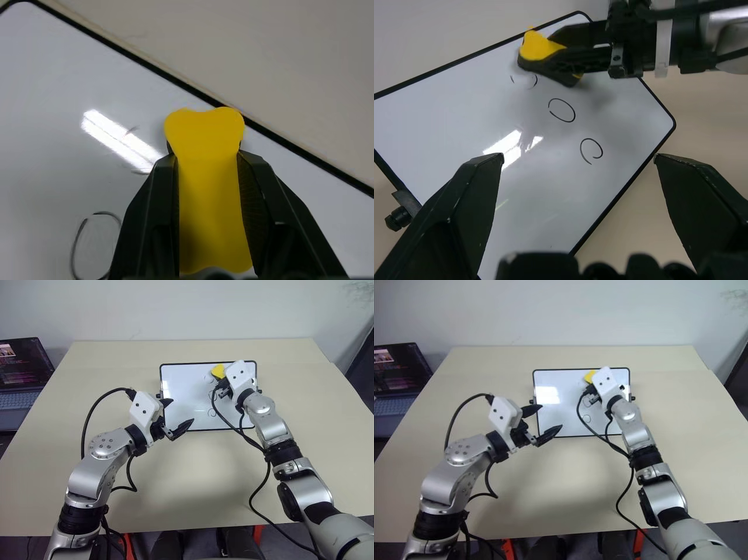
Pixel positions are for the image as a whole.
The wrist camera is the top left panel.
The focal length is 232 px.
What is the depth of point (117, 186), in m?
0.116
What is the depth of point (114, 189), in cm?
11.6
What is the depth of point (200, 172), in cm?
9.3
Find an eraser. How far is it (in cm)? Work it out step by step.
Pixel: (207, 175)
Edges: (203, 112), (212, 266)
Span in the image = sqrt((212 - 203)**2 + (266 - 112)**2) = 154 px
Physical span ~ 6.2 cm
Depth = focal length * physical span / span in the image = 232 * 6.2 / 154 = 9.3 cm
